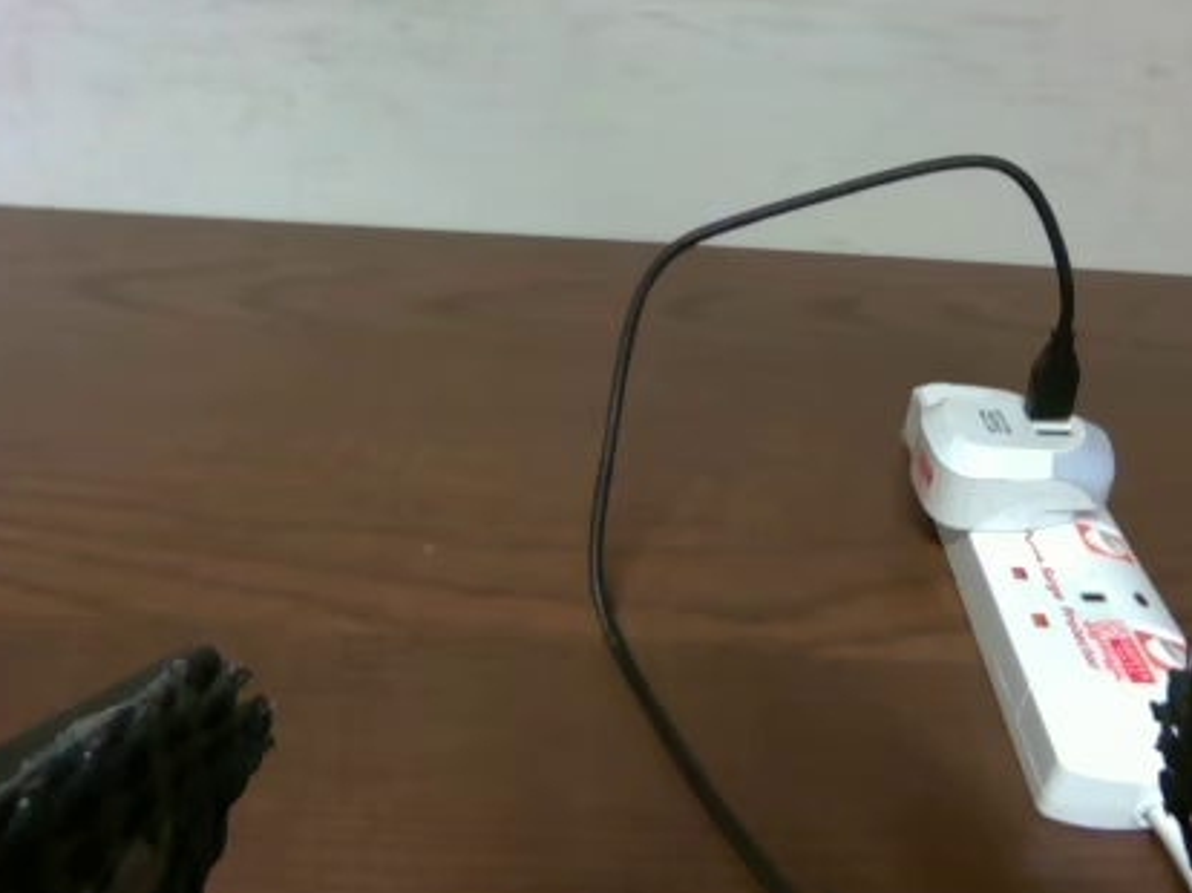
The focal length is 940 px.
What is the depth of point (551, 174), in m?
0.58
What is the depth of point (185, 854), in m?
0.08
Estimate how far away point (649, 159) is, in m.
0.57
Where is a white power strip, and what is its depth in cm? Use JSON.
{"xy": [1081, 638], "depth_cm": 29.9}
